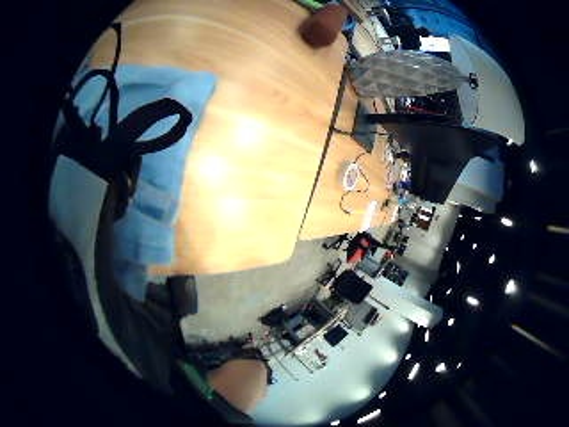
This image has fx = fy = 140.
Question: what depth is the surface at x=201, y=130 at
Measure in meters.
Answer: 0.175 meters

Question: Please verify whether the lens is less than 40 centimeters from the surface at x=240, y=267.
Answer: yes

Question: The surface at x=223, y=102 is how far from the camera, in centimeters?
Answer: 17.7 centimeters

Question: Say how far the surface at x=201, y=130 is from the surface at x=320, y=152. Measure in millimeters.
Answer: 260 millimeters

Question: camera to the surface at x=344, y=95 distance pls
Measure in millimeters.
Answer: 375 millimeters

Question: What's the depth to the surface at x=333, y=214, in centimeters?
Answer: 53.0 centimeters

